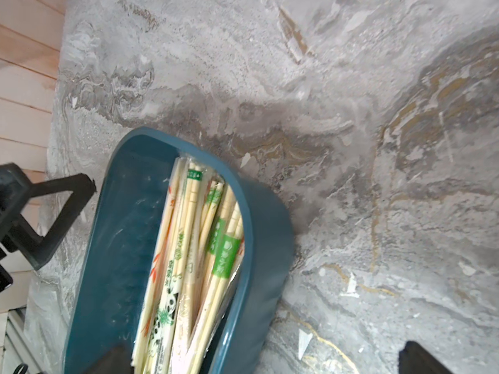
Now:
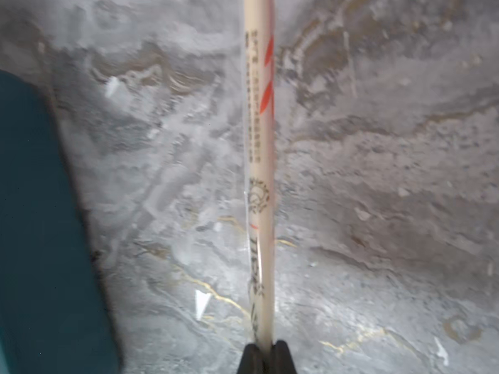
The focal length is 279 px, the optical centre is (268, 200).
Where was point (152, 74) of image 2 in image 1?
[276, 150]
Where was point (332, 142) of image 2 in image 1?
[431, 201]
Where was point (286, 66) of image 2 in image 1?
[386, 140]
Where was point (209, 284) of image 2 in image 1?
[311, 324]
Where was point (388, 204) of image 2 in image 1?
[495, 260]
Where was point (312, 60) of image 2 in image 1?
[409, 135]
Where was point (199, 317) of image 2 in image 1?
[300, 356]
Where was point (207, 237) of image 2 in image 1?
[312, 281]
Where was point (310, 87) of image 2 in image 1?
[408, 156]
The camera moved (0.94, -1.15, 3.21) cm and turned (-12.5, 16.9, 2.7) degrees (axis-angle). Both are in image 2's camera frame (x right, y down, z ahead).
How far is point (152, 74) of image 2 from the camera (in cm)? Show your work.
Match in image 1: (276, 150)
Lens distortion: small, but non-square pixels can throw off triangulation
Estimated depth ≈ 15.9 cm
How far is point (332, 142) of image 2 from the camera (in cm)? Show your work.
Match in image 1: (431, 201)
Lens distortion: small
Corrected for the turn = (431, 201) rotated by (12.5, -16.9, -2.7) degrees = (335, 137)
Disparity in y = 137 - 142 = -5 px, too small to triangulate
Estimated depth ≈ 13.2 cm
